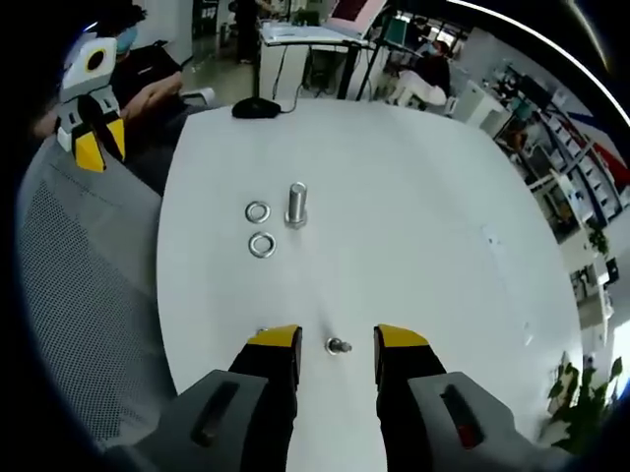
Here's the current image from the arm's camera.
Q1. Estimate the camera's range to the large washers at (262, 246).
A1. ~26.0 centimeters

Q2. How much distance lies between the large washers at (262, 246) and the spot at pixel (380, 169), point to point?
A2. ~25.8 centimeters

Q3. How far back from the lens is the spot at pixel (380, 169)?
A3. ~37.4 centimeters

